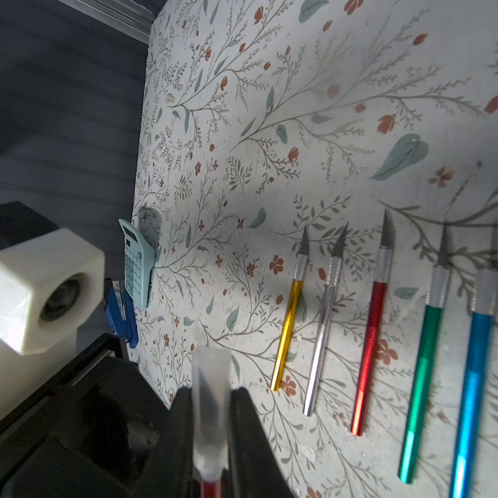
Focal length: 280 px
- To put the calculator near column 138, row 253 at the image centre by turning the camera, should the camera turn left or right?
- left
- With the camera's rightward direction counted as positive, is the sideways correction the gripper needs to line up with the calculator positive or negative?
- negative
